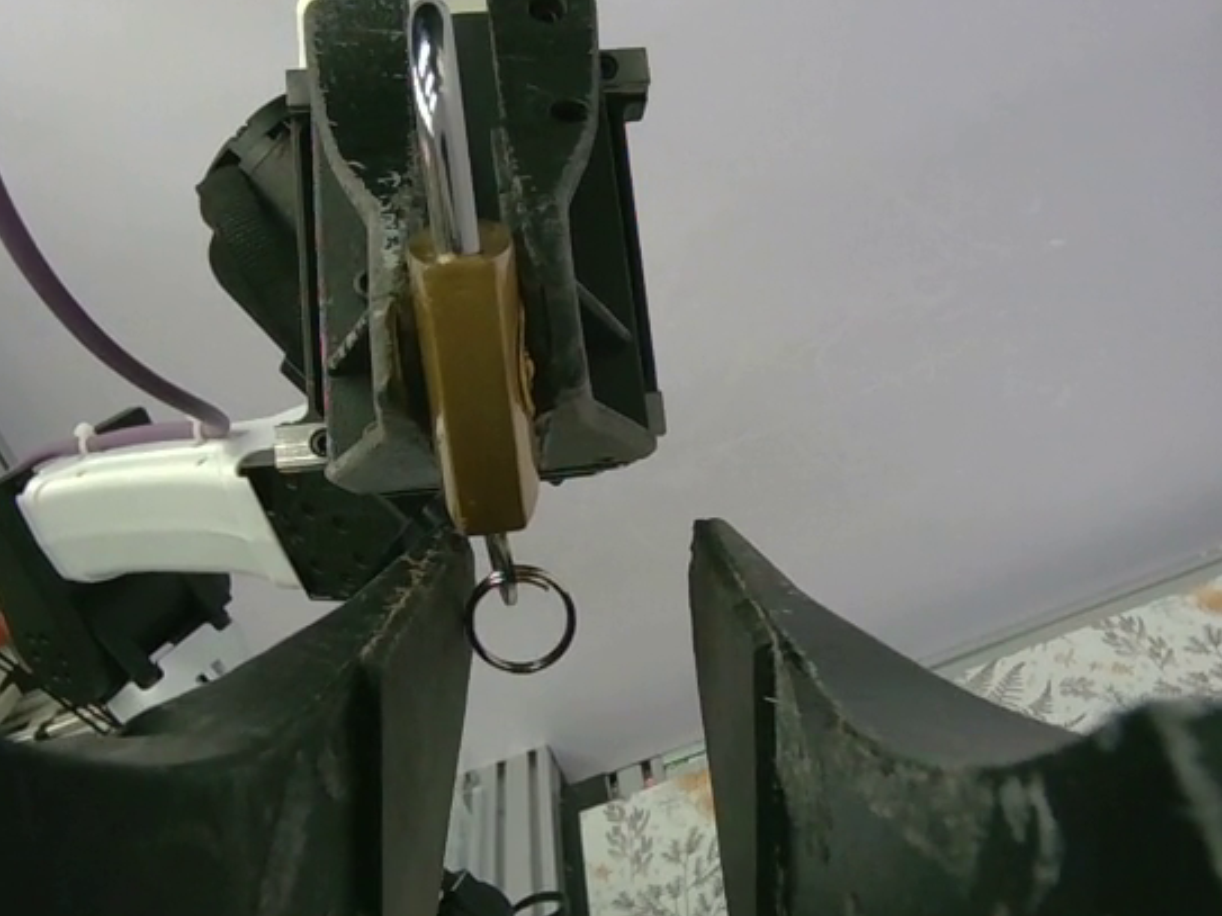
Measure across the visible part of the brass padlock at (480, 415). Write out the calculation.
True size ≈ 3.1 cm
Edge pixels: (461, 255), (494, 532)
Size in the image = √((494 − 461)² + (532 − 255)²) = 279 px
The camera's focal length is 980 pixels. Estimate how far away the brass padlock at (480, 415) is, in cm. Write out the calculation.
Depth = focal length × true size ÷ size in the image = 980 × 3.1 ÷ 279 = 10.9 cm
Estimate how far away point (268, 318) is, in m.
0.311
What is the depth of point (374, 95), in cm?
18.4
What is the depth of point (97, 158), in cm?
67.5
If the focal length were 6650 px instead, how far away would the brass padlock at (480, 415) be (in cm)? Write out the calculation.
Depth = focal length × true size ÷ size in the image = 6650 × 3.1 ÷ 279 = 73.9 cm
